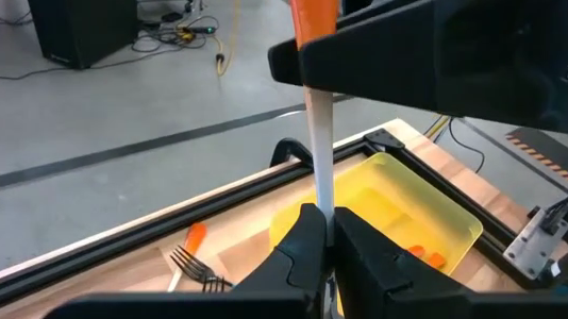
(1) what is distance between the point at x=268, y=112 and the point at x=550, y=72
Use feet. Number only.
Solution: 7.1
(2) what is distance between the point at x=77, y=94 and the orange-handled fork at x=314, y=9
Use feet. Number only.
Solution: 7.3
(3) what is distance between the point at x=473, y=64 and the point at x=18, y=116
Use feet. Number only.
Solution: 7.1
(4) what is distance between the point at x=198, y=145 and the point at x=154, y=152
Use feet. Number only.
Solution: 0.7
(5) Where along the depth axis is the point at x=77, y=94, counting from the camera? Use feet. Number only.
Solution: 6.5
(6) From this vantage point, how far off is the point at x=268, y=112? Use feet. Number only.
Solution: 7.3
